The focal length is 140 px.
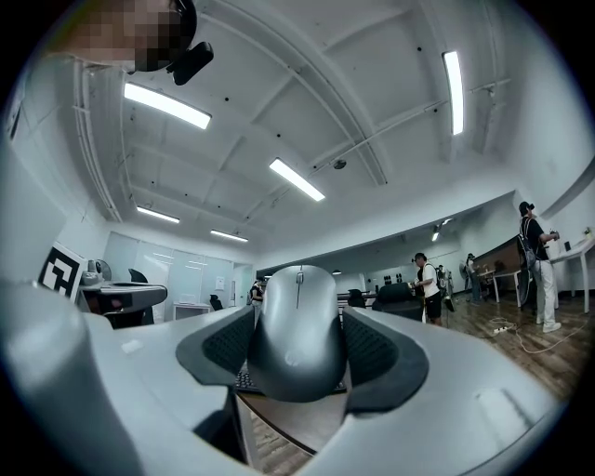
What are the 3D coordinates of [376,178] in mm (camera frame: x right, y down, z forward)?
(1958, -1437, 2999)

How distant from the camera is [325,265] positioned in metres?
6.381

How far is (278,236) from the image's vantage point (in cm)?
554.1

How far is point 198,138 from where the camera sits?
7.010 ft

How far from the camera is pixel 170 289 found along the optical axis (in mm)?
3444

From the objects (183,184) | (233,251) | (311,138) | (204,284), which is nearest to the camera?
(311,138)

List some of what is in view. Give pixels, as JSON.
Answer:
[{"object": "mouse", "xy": [298, 330]}]

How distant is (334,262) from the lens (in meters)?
6.152

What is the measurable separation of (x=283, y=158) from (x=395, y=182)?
2.737 metres

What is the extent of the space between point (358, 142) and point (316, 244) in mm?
2853

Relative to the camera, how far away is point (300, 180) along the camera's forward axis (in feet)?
7.328

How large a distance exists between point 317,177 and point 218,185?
8.730 ft

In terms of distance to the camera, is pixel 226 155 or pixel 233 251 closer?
pixel 226 155

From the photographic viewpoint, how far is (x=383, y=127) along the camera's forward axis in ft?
6.258

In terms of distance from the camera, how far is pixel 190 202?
12.200ft

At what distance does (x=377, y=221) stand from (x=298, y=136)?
2.553 metres

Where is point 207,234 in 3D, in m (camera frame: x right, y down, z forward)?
(-3.502, -0.119, 4.973)

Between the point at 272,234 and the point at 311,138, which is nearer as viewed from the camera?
the point at 311,138
